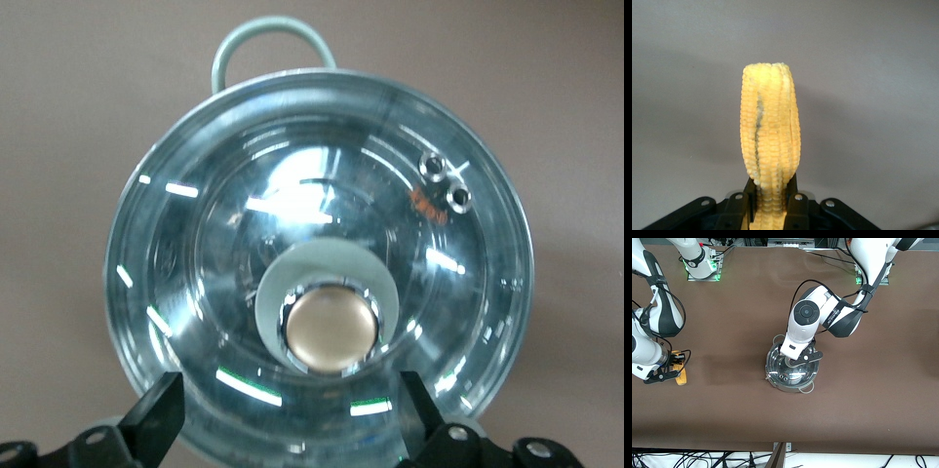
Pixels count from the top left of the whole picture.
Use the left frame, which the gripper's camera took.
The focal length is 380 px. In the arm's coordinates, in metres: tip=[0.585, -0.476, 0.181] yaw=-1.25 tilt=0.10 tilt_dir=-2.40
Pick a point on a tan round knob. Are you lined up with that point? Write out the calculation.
Tan round knob: pixel (328, 328)
Spot straight below the gripper: (295, 266)
Gap right in the picture ~ 0.017 m
Gap up in the picture ~ 0.028 m (as if seen from straight overhead; perspective puts the point's pixel below the landing spot)
Picture right, in the arm's axes = (cos(yaw), sin(yaw)) = (cos(-1.25), sin(-1.25)) = (0.315, -0.949)
Picture up, in the arm's axes = (-sin(yaw), cos(yaw)) = (0.949, 0.315)
Move = gap right * picture right + gap up * picture up = 0.017 * (0.315, -0.949) + 0.028 * (0.949, 0.315) = (0.032, -0.007) m
Target = tip + move = (0.585, -0.476) + (0.032, -0.007) = (0.617, -0.483) m
Length of the move = sqrt(0.032**2 + (-0.007)**2) = 0.033 m
Lined up (within 0.02 m)? 0.033 >= 0.02, so no
